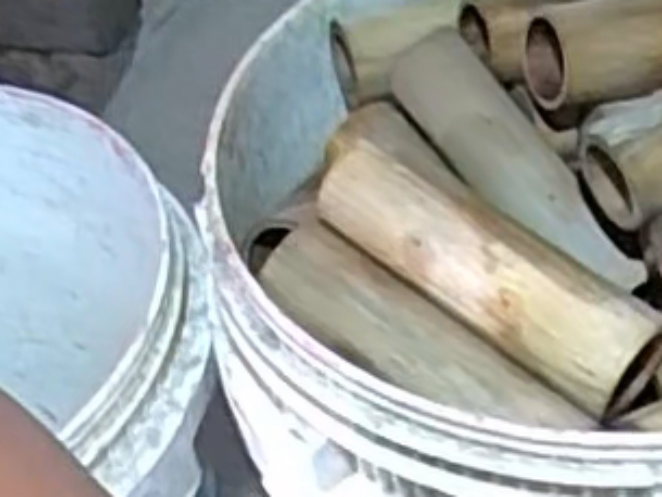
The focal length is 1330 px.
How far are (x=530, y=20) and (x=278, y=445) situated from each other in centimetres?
26.4

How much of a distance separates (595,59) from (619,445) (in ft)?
0.794

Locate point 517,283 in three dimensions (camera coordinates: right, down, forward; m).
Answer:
(0.087, 0.016, 0.618)

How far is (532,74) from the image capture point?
29.32 inches

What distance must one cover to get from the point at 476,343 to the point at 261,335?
102 millimetres

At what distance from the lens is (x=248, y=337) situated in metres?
0.650

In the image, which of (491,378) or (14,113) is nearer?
(491,378)

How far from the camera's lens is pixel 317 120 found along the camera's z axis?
851 mm

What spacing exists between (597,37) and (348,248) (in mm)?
175

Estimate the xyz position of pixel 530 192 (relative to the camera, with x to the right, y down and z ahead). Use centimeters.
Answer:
(10.5, -3.0, 69.6)

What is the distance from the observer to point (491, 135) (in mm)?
707

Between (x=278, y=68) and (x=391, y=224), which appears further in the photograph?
(x=278, y=68)

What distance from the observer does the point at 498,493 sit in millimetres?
583

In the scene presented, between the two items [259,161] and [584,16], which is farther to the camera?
[259,161]

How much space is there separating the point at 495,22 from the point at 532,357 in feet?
0.709

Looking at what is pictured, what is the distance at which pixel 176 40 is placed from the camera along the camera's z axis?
5.806 feet

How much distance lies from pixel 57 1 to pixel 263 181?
3.245 ft

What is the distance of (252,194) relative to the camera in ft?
2.532

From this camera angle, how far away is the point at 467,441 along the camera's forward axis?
571 mm

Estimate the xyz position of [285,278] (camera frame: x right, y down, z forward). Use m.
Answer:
(-0.022, 0.015, 0.659)

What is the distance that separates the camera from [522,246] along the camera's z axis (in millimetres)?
626

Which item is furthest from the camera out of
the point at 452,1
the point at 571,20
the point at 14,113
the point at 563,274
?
the point at 14,113

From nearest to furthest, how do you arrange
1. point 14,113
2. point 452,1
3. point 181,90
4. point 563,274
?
point 563,274 < point 452,1 < point 14,113 < point 181,90
